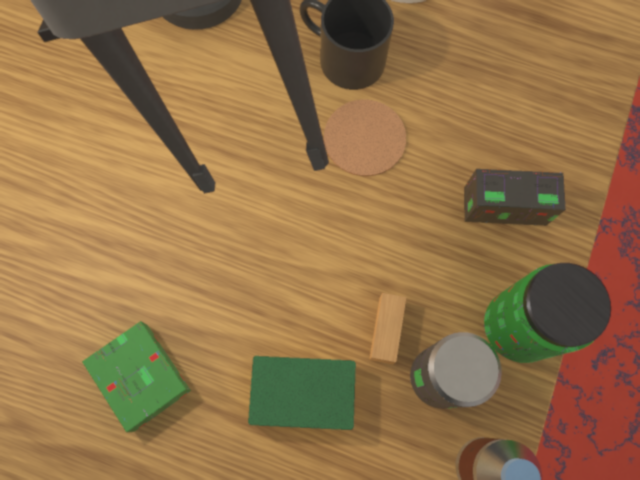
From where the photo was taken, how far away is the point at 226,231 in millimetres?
734

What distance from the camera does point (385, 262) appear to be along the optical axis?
726 mm

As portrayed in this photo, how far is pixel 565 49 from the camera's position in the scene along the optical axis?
2.634ft

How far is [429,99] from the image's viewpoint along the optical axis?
782mm

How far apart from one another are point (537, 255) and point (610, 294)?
814 millimetres

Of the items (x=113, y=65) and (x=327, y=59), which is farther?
(x=327, y=59)

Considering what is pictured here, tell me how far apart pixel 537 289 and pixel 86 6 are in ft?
1.486

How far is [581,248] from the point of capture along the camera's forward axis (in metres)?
0.733

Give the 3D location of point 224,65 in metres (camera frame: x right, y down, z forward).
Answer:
(-0.118, -0.215, 0.791)

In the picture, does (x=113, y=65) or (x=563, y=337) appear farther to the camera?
(x=563, y=337)

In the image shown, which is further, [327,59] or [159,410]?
[327,59]

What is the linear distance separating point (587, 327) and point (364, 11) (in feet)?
1.436

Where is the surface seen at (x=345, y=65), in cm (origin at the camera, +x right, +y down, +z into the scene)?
(2.9, -20.0, 73.4)

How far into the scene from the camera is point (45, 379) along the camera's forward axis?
68.7cm

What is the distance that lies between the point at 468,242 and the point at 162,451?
404mm

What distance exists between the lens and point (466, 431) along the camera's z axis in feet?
2.222

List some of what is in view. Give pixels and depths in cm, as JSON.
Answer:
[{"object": "can", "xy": [456, 372], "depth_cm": 57.4}, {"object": "jar", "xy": [548, 313], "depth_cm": 56.8}]

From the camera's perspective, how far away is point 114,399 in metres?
0.653
